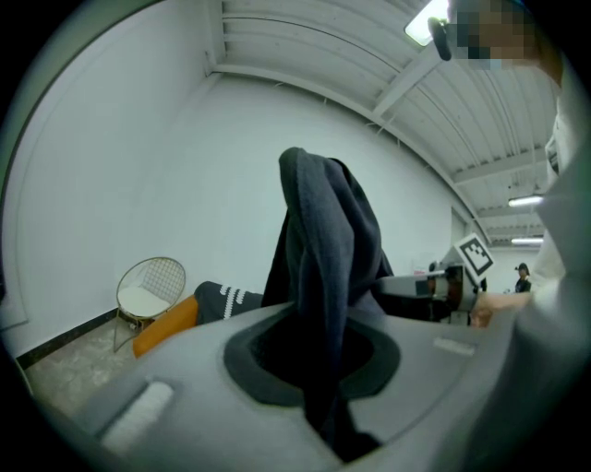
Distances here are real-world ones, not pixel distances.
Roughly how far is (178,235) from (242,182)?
0.69 meters

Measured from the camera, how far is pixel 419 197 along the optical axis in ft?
5.13

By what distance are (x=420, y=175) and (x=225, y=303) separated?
2.87m

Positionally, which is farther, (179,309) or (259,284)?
(259,284)

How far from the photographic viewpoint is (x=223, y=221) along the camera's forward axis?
1.03 metres

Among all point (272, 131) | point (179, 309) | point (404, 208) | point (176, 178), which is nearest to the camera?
point (179, 309)

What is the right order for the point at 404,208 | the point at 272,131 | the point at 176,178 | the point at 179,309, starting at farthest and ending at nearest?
1. the point at 404,208
2. the point at 272,131
3. the point at 176,178
4. the point at 179,309

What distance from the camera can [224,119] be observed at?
1.02 metres

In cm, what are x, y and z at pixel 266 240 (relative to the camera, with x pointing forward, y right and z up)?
(111.8, -26.6, -4.3)

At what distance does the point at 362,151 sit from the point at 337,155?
14.03 inches

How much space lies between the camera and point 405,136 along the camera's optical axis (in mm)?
1297

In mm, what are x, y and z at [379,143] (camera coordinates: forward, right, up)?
(1435, 1015, 1165)

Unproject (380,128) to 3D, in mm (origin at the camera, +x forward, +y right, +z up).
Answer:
(1365, 1043, 1360)

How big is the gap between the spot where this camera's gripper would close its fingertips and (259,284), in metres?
1.09

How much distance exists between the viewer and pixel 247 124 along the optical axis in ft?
3.58

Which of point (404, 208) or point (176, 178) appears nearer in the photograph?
point (176, 178)

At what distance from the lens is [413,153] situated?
1603 millimetres

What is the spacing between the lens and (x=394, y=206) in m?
1.42

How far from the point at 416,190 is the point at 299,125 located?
5.743 ft

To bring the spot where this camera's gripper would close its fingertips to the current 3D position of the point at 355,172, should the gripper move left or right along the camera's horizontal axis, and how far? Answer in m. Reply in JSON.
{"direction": "right", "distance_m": 0.586}

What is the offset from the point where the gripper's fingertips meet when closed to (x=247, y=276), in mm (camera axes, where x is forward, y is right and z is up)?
(963, -424, -284)

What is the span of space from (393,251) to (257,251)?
1431mm

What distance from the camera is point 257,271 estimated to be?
1091 mm

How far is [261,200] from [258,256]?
467 millimetres

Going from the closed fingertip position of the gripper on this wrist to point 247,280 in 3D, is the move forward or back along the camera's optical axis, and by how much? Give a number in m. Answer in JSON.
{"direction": "forward", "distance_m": 0.959}

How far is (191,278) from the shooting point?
93.3 centimetres

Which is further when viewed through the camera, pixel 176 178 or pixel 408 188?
pixel 408 188
